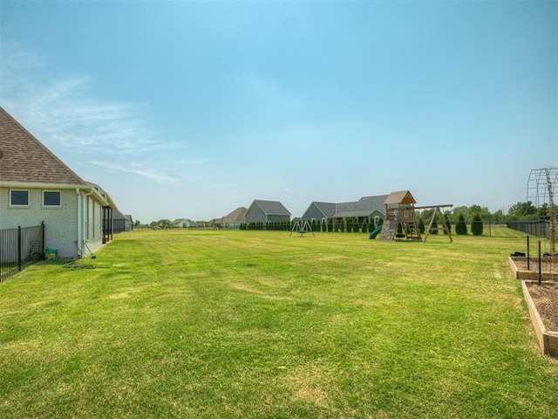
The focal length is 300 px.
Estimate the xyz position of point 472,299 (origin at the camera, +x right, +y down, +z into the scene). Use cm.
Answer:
(355, 165, 540)

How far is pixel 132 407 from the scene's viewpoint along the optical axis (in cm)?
244

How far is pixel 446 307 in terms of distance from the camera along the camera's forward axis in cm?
494

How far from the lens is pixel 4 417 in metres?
2.31

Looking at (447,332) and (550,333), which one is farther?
(447,332)

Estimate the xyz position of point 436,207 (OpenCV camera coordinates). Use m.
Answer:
(11.08, -0.15, 20.77)

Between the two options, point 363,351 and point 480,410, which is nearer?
point 480,410

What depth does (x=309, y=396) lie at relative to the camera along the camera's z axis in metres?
2.57

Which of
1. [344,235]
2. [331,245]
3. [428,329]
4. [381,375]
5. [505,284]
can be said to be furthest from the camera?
[344,235]

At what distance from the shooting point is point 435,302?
5250mm

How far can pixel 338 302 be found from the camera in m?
5.34

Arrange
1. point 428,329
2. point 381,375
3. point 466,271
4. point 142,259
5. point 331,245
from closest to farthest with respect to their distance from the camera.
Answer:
point 381,375, point 428,329, point 466,271, point 142,259, point 331,245

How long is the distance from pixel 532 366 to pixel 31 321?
258 inches

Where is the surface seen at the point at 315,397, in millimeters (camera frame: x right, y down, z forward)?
(313, 1626, 2553)

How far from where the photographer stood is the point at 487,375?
286 centimetres

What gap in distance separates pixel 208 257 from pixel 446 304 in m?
9.05

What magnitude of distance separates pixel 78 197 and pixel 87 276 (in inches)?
213

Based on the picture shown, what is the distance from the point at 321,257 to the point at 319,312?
7143 millimetres

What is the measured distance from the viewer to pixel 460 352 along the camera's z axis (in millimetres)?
3354

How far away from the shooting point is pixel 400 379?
280cm

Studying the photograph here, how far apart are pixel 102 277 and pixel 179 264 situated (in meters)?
2.64

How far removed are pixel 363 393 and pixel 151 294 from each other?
487 centimetres

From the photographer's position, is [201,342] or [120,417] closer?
[120,417]
